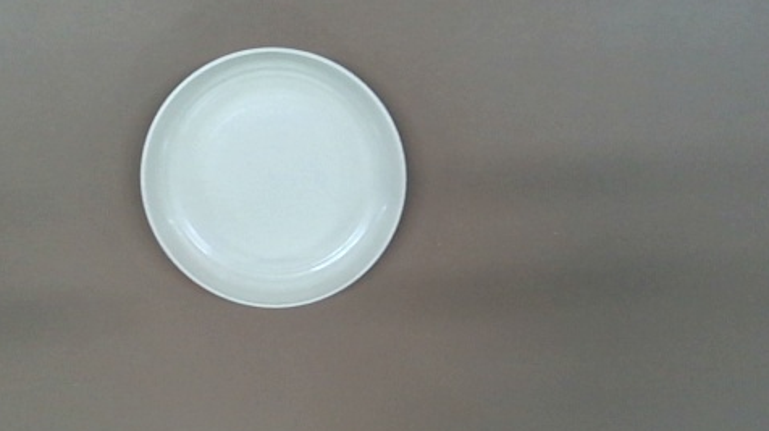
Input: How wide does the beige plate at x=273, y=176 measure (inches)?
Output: approximately 7.8 in
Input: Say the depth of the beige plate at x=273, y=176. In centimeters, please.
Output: approximately 48.6 cm
